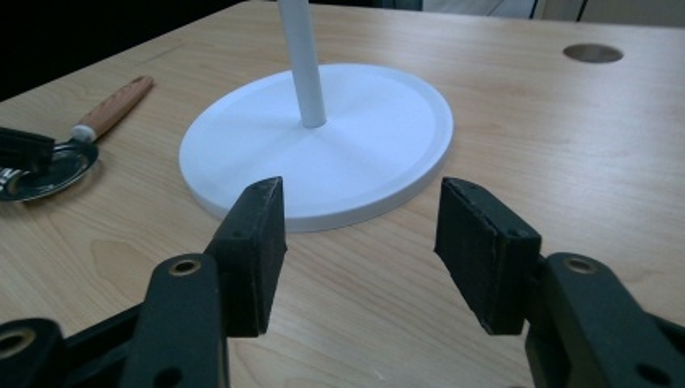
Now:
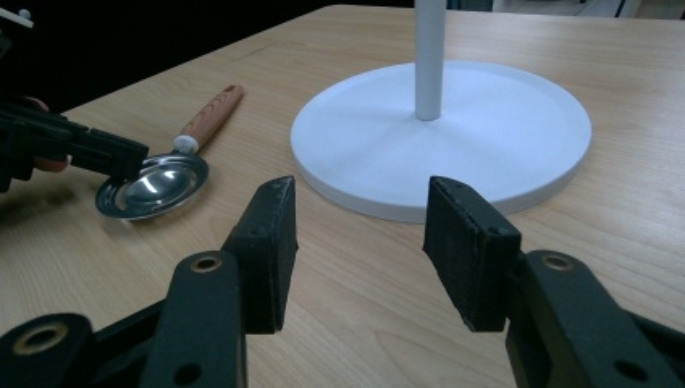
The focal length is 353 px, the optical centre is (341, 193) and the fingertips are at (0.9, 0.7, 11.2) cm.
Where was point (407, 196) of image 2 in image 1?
[290, 206]
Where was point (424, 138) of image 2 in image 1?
[307, 145]
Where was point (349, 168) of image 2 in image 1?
[232, 180]
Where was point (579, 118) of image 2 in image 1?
[445, 120]
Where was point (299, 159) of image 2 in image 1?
[184, 172]
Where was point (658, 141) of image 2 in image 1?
[509, 140]
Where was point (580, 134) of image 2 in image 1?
[443, 135]
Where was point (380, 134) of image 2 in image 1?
[267, 143]
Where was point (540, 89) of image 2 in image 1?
[417, 91]
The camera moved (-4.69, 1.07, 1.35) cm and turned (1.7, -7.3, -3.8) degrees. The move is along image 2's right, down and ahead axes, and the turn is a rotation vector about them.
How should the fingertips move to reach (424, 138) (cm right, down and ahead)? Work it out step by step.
Match in image 1: (307, 145)
Lens distortion: small
Corrected for the turn = (307, 145) rotated by (-1.7, 7.3, 3.8) degrees = (355, 155)
Shift in x = 355 - 424 = -69 px
Pixels from centre = 355 - 341 = 14 px
Depth = (focal length * move right - pixels from centre * move ahead) / shift = (353 * (-4.69) - 14 * 1.35) / (-69) = (-1655.57 - 18.9) / (-69) = -1674.47 / (-69) = 24.3 cm
Right of the camera = (x - centre x) * depth / focal length = (424 - 341) * 24.3 / 353 = 5.7 cm
Down from the camera = (y - centre y) * depth / focal length = (138 - 193) * 24.3 / 353 = -3.8 cm
Offset = (right, down, depth) - fingertips = (5.7, -3.8, 24.3) - (0.9, 0.7, 11.2) = (4.8, -4.5, 13.1) cm
If I closed now, would that point be between the fingertips? no
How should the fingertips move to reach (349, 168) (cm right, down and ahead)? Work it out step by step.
Match in image 1: (232, 180)
Lens distortion: small
Corrected for the turn = (232, 180) rotated by (-1.7, 7.3, 3.8) degrees = (280, 185)
Shift in x = 280 - 349 = -69 px
Pixels from centre = 280 - 341 = -61 px
Depth = (focal length * move right - pixels from centre * move ahead) / shift = (353 * (-4.69) - (-61) * 1.35) / (-69) = (-1655.57 - (-82.35)) / (-69) = -1573.22 / (-69) = 22.8 cm
Right of the camera = (x - centre x) * depth / focal length = (349 - 341) * 22.8 / 353 = 0.5 cm
Down from the camera = (y - centre y) * depth / focal length = (168 - 193) * 22.8 / 353 = -1.6 cm
Offset = (right, down, depth) - fingertips = (0.5, -1.6, 22.8) - (0.9, 0.7, 11.2) = (-0.4, -2.3, 11.6) cm
If I closed now, would that point be between the fingertips? no
